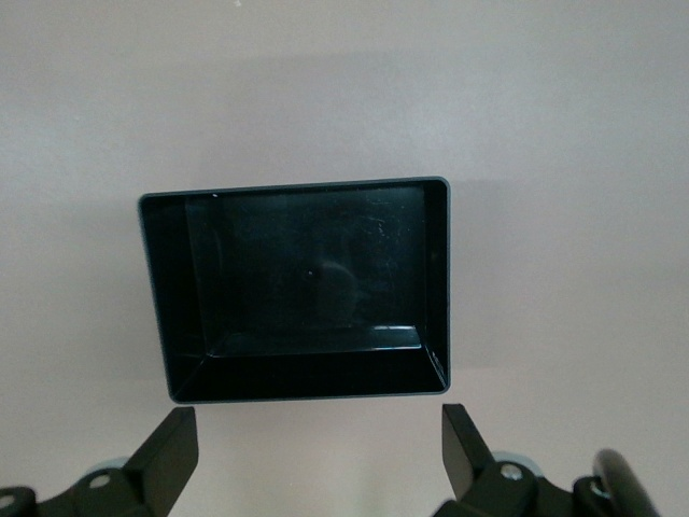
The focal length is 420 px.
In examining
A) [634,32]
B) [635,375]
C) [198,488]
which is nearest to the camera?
[634,32]

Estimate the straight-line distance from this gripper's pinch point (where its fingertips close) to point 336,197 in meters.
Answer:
0.380

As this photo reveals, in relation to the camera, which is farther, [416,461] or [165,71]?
[416,461]

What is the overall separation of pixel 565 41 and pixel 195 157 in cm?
45.9

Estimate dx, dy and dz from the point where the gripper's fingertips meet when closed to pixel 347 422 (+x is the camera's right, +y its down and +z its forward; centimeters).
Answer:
(1.1, 17.1, 42.6)

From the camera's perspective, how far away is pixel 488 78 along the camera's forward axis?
19.09 inches

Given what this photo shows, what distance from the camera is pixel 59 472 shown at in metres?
0.627

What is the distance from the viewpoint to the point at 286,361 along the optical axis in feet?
1.769

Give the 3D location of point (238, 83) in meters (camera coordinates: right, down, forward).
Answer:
(-0.130, -0.211, 0.496)

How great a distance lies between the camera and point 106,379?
59.0 centimetres

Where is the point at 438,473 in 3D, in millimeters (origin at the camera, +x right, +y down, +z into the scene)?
(133, 310, 602)

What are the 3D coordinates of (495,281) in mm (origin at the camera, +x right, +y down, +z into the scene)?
(192, 28, 539)

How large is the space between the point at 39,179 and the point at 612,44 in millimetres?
715

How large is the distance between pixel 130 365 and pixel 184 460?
519mm

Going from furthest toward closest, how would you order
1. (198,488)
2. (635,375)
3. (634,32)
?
1. (198,488)
2. (635,375)
3. (634,32)

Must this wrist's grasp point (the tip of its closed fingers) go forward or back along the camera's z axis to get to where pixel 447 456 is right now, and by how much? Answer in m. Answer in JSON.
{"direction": "back", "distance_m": 0.025}

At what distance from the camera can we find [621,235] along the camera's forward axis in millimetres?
520

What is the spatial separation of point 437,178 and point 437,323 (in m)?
0.173

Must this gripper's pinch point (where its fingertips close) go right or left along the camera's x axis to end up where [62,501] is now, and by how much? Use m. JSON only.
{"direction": "left", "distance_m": 0.060}

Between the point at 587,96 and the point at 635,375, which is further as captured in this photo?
the point at 635,375

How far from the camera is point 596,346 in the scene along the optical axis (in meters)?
0.553

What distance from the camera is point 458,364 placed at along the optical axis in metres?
0.566

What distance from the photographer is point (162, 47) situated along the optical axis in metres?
0.490

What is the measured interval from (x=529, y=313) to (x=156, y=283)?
1.504 ft

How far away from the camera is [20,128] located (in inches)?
20.33

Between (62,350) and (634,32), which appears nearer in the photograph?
(634,32)

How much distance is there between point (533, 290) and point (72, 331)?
62.9 centimetres
